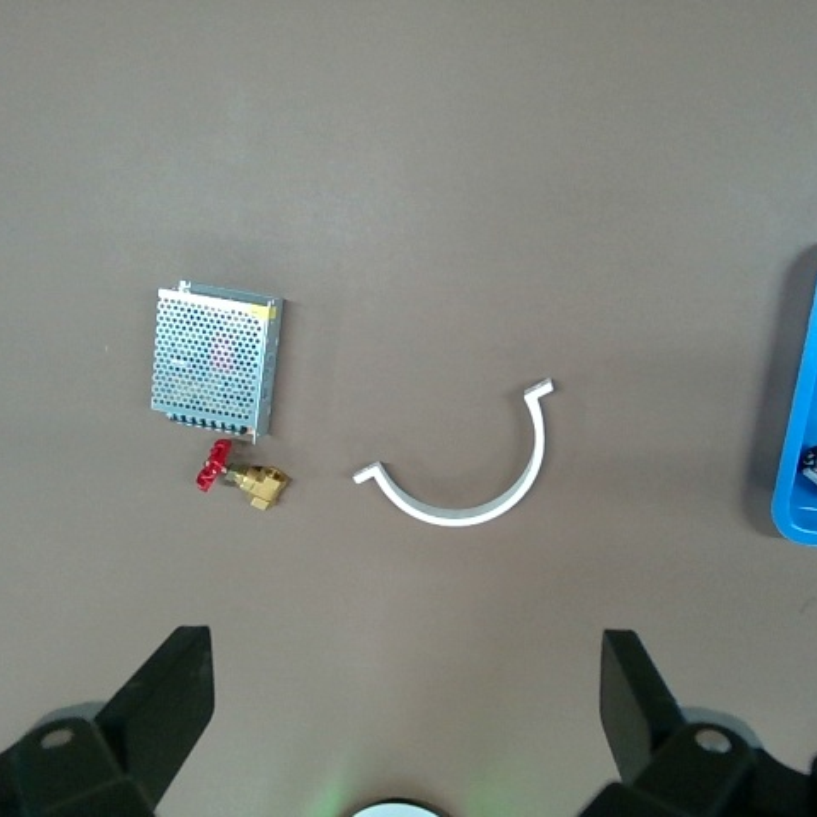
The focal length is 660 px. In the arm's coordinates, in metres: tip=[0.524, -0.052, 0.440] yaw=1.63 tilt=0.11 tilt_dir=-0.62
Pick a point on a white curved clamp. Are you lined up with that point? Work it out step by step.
White curved clamp: at (451, 518)
Spot straight below the gripper: (471, 398)
Error right in the picture ≈ -0.020 m
Error up in the picture ≈ -0.111 m
Picture right, in the arm's axes = (cos(yaw), sin(yaw)) = (cos(1.63), sin(1.63)) = (-0.059, 0.998)
Picture up, in the arm's axes = (-sin(yaw), cos(yaw)) = (-0.998, -0.059)
Move = error right * picture right + error up * picture up = -0.020 * (-0.059, 0.998) + (-0.111) * (-0.998, -0.059) = (0.112, -0.013) m
Goal = tip + move = (0.524, -0.052) + (0.112, -0.013) = (0.636, -0.065) m
Length of the move = sqrt(0.112^2 + (-0.013)^2) = 0.113 m
Lined up (within 0.02 m)? 0.113 >= 0.02, so no
